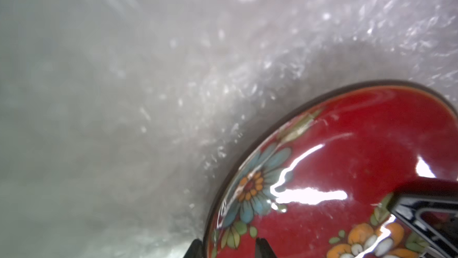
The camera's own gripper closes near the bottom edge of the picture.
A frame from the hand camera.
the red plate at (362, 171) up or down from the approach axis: up
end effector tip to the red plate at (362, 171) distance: 9.7 cm
